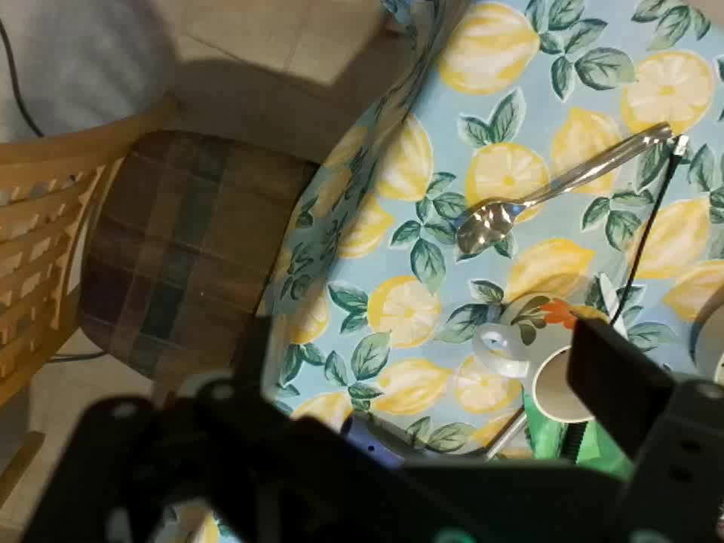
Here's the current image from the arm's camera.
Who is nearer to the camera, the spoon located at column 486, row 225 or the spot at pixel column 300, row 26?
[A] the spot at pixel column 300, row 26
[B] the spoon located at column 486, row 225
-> B
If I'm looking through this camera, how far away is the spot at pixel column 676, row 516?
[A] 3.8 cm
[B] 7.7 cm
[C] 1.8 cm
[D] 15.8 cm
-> B
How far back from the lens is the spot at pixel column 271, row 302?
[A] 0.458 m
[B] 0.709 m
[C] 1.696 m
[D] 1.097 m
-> B
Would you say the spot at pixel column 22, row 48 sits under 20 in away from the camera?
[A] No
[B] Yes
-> A
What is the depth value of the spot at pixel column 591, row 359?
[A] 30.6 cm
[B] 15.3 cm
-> B
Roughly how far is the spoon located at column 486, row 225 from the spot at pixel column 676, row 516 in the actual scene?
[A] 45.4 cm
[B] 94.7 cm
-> A
